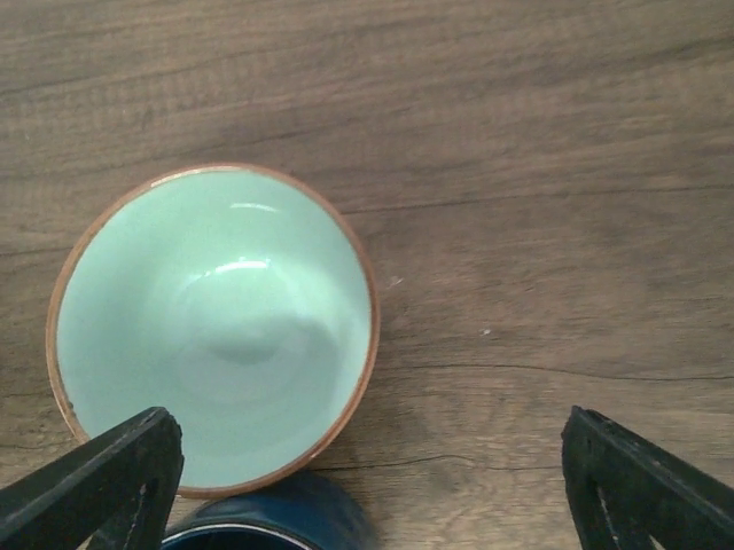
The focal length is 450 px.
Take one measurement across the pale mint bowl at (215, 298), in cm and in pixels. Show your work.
Physical size ≈ 12.1 cm
Edges: (74, 248), (357, 402)
Size in the image = √((357 − 74)² + (402 − 248)²) = 322 px
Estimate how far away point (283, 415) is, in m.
0.17
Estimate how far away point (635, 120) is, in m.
0.24
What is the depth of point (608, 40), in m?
0.25
